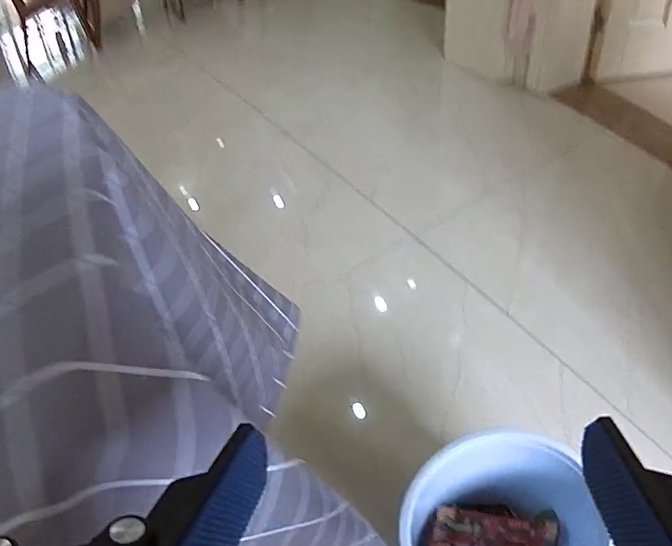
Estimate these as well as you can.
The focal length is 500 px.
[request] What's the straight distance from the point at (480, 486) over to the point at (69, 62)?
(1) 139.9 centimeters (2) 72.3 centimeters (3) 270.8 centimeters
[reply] (3)
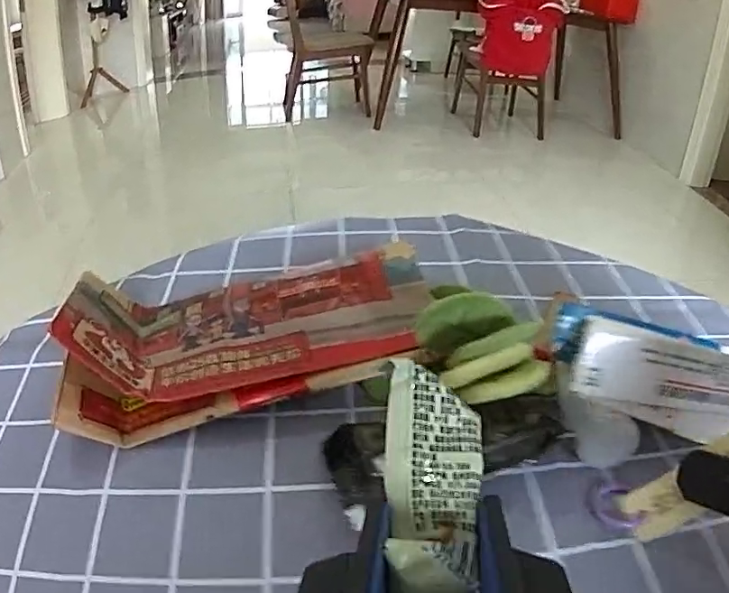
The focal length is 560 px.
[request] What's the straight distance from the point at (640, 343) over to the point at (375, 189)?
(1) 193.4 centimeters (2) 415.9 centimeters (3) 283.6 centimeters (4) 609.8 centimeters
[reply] (1)
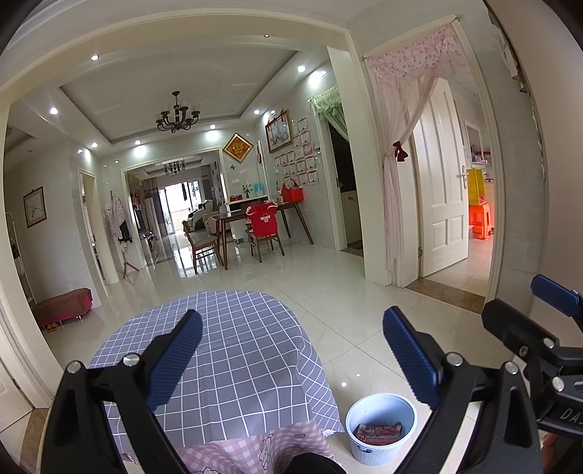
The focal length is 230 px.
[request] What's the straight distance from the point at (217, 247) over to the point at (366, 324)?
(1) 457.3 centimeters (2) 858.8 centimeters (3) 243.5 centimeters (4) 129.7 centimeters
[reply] (3)
